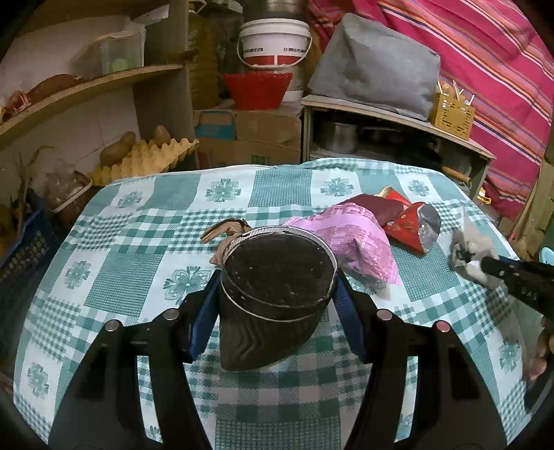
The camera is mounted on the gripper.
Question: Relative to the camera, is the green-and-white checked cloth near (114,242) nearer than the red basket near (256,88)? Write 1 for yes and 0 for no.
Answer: 1

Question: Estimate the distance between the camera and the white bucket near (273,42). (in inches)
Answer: 23.9

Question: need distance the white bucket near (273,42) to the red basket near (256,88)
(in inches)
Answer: 11.0

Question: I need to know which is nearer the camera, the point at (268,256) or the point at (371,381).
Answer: point at (371,381)

